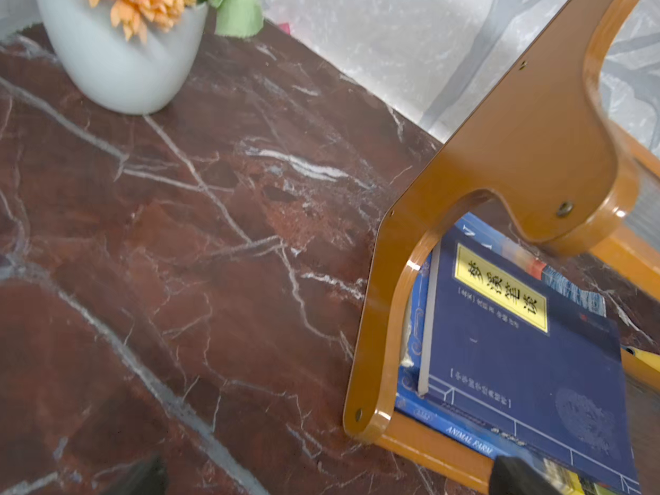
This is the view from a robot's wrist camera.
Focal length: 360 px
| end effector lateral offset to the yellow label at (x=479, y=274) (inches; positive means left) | -4.5 |
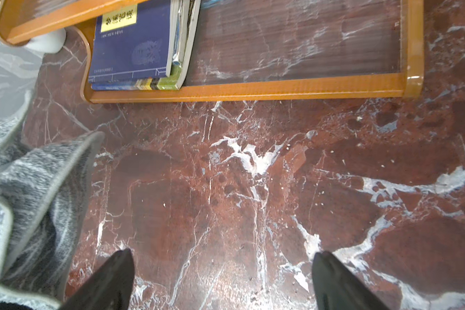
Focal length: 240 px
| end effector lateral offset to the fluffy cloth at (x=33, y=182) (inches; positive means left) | 6.8 |
